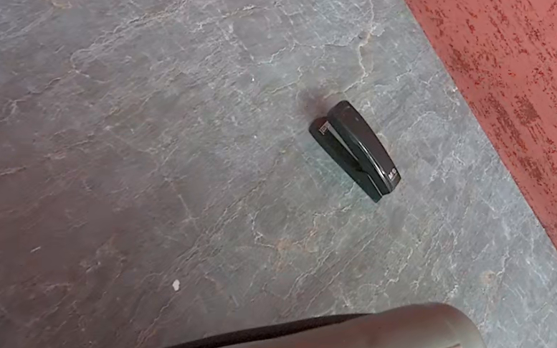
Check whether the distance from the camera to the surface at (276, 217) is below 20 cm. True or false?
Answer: false
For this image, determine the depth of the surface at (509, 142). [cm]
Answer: The camera is 67.4 cm from the surface at (509, 142).
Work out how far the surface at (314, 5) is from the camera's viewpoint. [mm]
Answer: Close to 585 mm.
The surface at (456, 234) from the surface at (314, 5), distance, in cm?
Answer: I'd say 31.1 cm.
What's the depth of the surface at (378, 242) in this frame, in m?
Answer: Around 0.494 m.
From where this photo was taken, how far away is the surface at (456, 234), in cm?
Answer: The surface at (456, 234) sits about 54.2 cm away.
